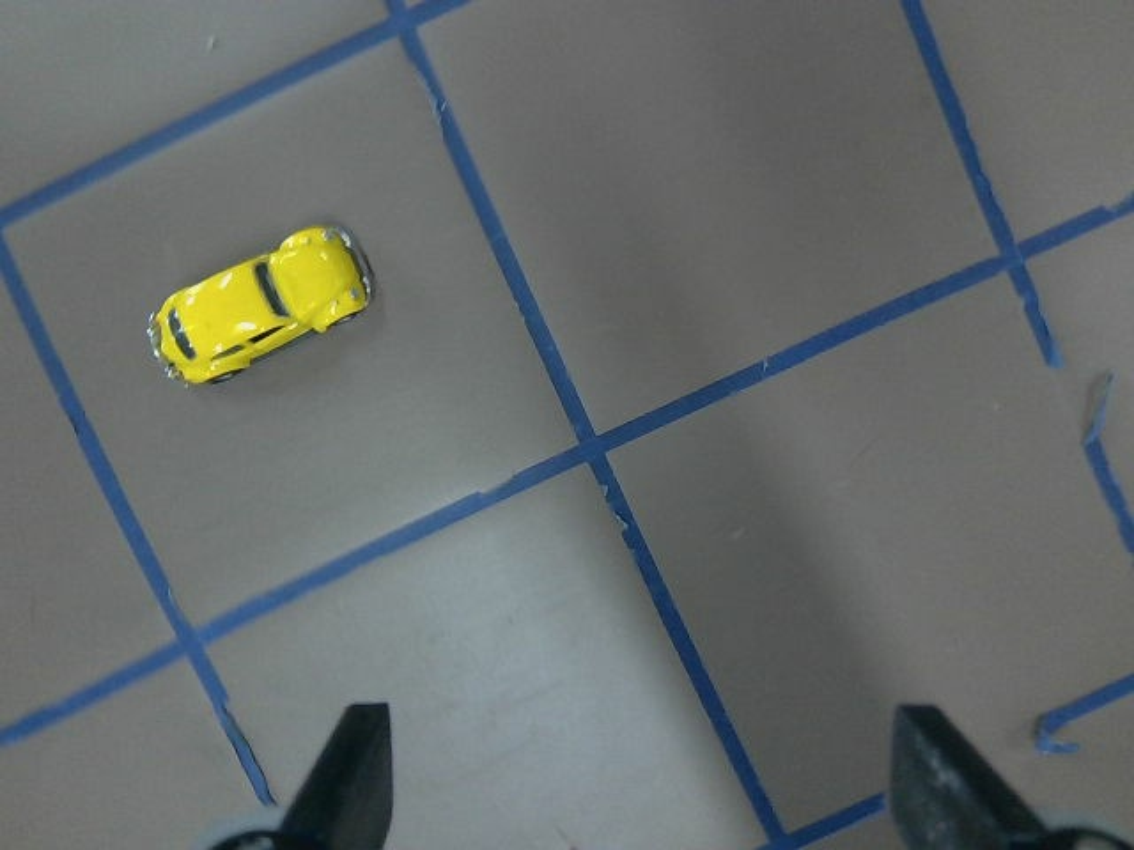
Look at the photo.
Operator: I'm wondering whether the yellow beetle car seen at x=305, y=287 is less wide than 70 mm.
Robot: Yes
